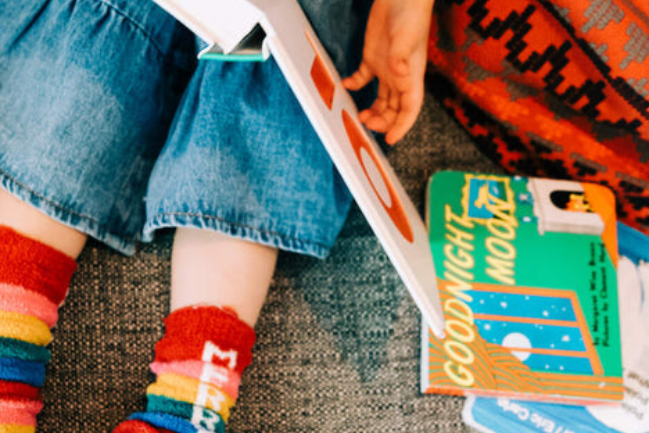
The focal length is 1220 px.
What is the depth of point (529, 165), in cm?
91.7
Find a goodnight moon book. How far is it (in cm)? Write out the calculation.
Position in the image: (524, 290)
Endpoints: (499, 176), (547, 398)
Span in pixels = √((547 − 499)² + (398 − 176)²) = 227 px
True span ≈ 15.9 cm
Distance = focal length × true span ÷ span in pixels = 1220 × 15.9 ÷ 227 = 85.5 cm
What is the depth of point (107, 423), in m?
0.806
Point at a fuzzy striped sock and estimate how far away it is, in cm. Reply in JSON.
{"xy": [0, 417], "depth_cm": 75.8}
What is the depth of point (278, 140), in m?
0.798
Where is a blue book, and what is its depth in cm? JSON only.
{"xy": [646, 378], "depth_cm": 86.0}
